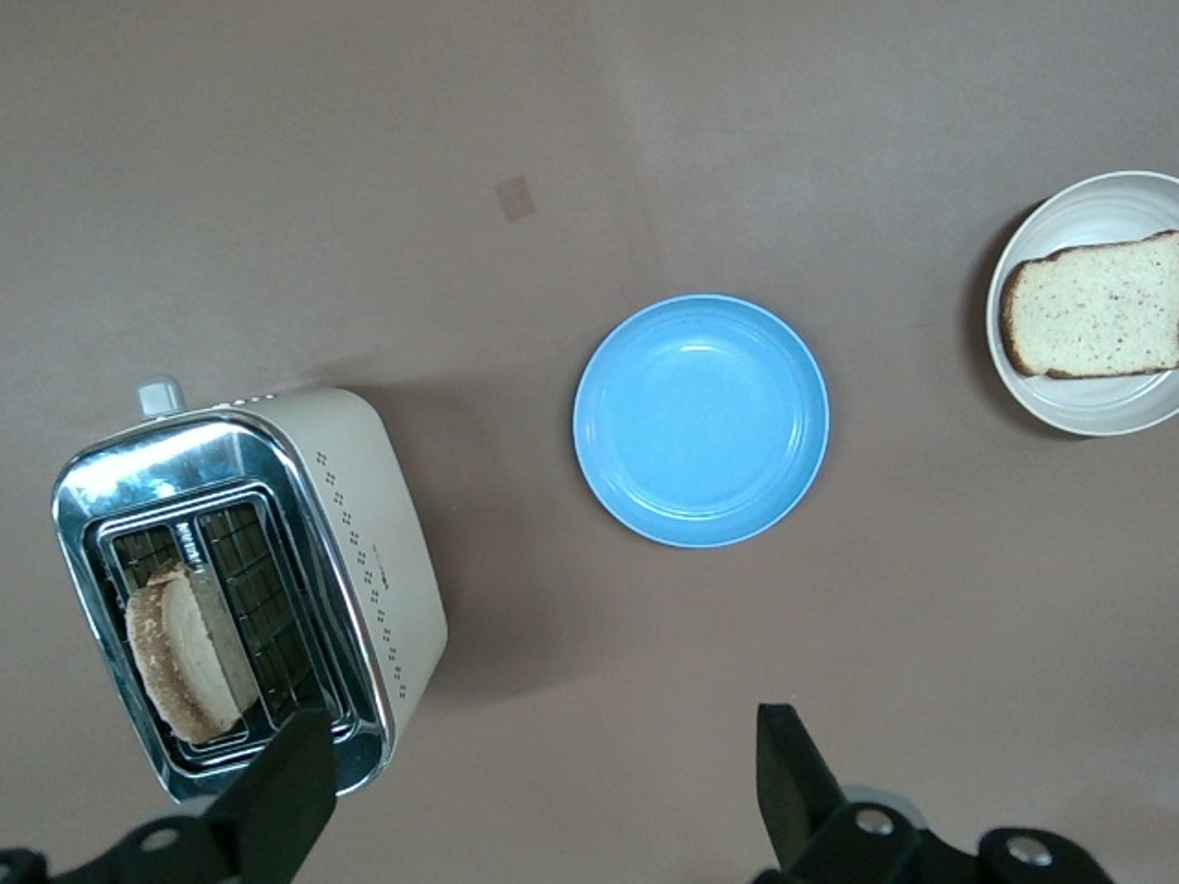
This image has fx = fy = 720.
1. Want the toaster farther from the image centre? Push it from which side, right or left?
right
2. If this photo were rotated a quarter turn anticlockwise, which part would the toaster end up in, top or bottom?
bottom
